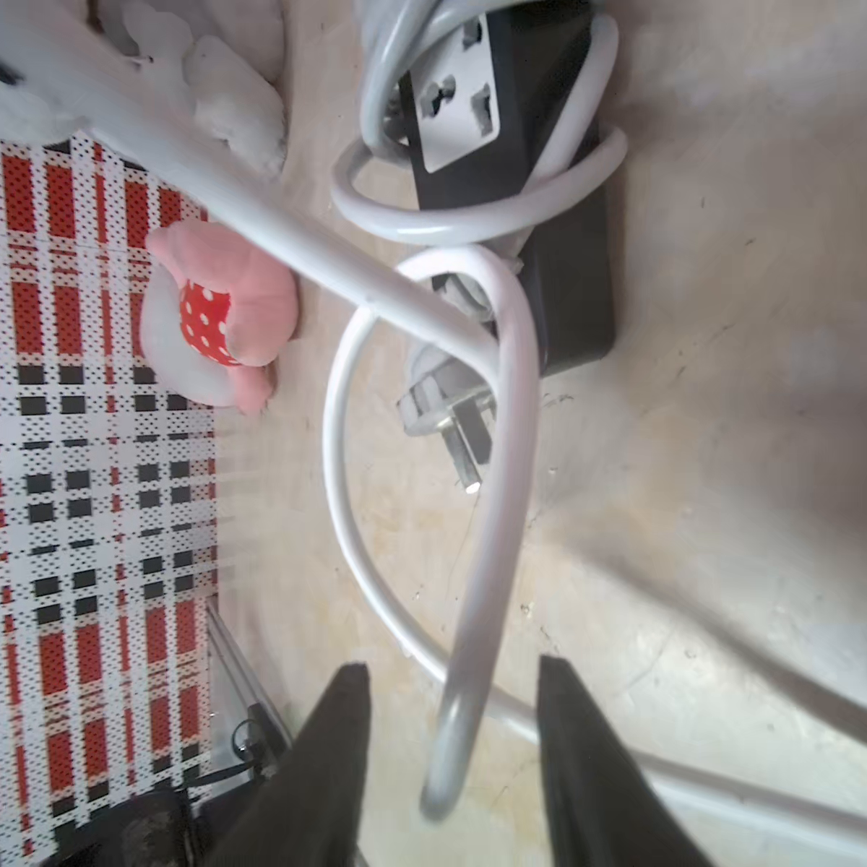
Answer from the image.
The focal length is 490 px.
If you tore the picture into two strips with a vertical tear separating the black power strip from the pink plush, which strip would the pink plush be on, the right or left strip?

left

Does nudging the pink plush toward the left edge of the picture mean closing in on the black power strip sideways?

no

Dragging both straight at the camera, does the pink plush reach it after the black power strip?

yes

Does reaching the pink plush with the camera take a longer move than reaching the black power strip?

yes

